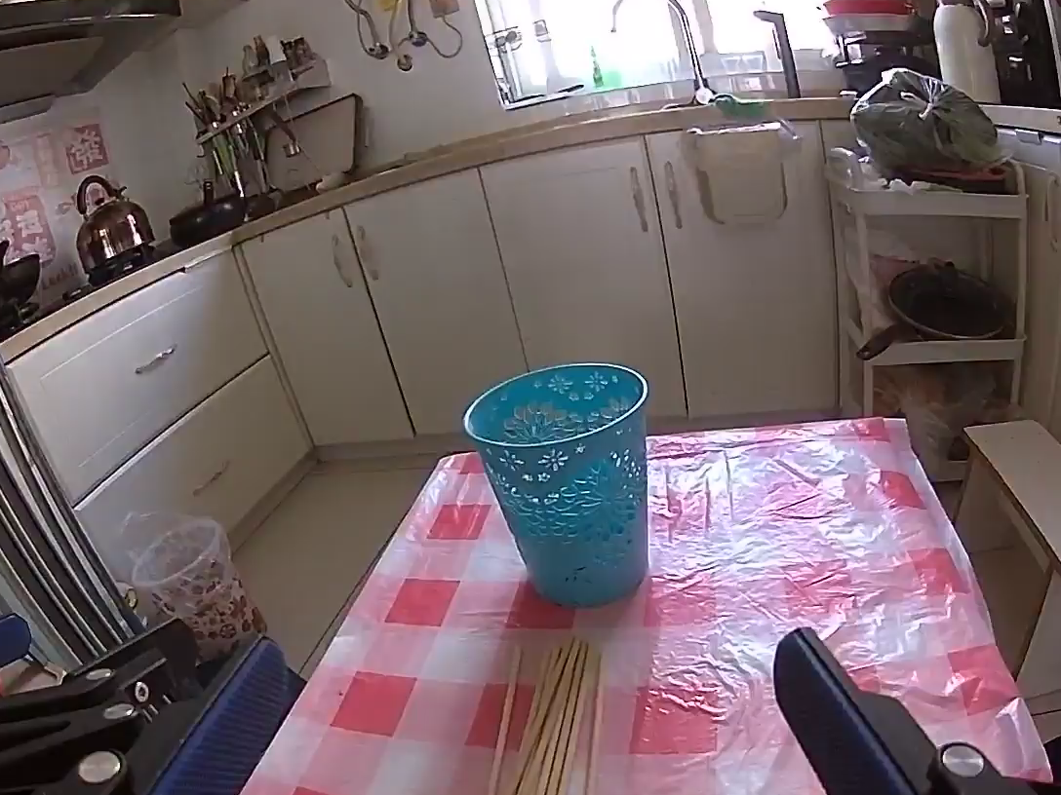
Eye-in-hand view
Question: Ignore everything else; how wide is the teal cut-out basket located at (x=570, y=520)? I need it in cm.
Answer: From the image, the width of the teal cut-out basket located at (x=570, y=520) is estimated at 11.0 centimetres.

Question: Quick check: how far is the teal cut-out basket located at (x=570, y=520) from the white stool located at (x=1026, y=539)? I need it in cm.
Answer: In the real scene, the teal cut-out basket located at (x=570, y=520) and the white stool located at (x=1026, y=539) are separated by 68.3 centimetres, point to point.

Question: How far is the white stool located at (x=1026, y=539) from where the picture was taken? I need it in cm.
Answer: The white stool located at (x=1026, y=539) appears at a camera distance of 61.0 centimetres.

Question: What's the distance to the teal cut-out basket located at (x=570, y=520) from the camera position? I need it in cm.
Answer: The distance from the camera to the teal cut-out basket located at (x=570, y=520) is 41.1 centimetres.

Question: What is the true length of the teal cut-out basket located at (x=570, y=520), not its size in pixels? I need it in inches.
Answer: The true length of the teal cut-out basket located at (x=570, y=520), not its pixel size, is 7.4 inches.

